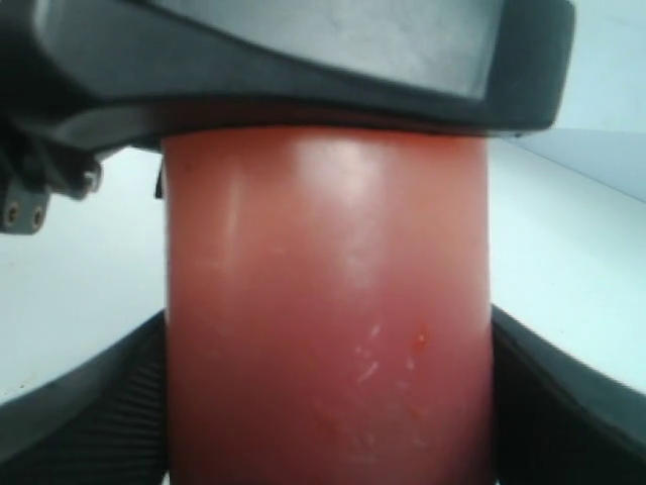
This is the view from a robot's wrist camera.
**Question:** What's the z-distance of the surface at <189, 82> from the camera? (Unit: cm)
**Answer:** 6.0 centimetres

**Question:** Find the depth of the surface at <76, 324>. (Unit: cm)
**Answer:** 46.2 centimetres

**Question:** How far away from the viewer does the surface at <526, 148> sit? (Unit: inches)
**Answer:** 23.9 inches

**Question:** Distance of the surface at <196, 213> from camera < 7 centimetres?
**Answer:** No

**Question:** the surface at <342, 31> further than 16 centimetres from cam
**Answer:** No

